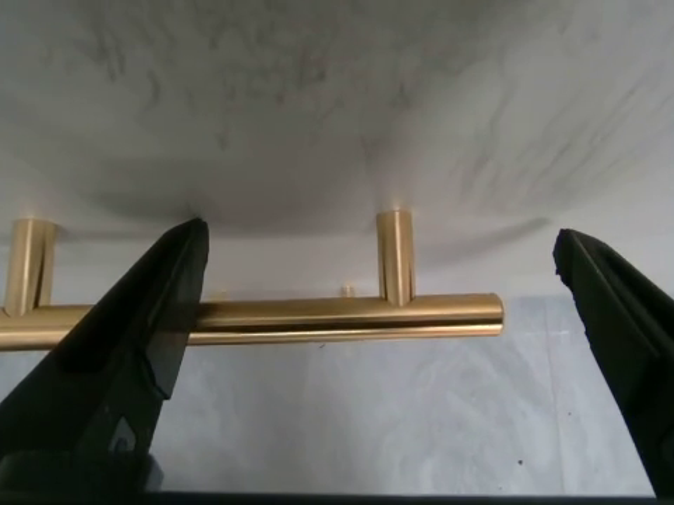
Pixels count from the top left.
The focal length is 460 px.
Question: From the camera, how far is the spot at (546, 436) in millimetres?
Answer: 521 mm

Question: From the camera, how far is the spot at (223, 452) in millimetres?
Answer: 493 mm

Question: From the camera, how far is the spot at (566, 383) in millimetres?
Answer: 533 mm

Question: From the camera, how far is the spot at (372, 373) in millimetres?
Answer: 518 mm

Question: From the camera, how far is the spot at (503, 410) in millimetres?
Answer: 523 mm

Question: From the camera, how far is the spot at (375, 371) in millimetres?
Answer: 518 mm

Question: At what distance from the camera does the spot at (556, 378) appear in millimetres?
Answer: 533 mm

